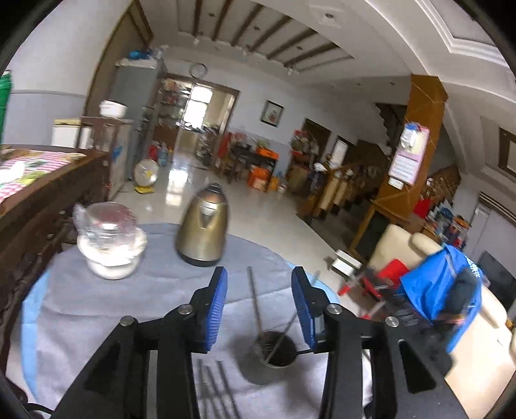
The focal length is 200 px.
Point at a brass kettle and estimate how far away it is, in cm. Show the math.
Pixel: (203, 232)
Endpoints: (196, 266), (209, 183)
Size in pixels = √((209 − 196)² + (266 − 183)²) = 84 px
Real size ≈ 24.5 cm
Distance from the camera = focal length × real size / size in pixels = 200 × 24.5 / 84 = 58.3 cm
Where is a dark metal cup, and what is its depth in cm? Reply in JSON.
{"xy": [276, 353], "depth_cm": 29.7}
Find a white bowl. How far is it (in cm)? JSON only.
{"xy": [112, 268], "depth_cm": 35.6}
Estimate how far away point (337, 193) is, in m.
3.254
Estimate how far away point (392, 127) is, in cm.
362.1
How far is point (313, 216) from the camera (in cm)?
327.6
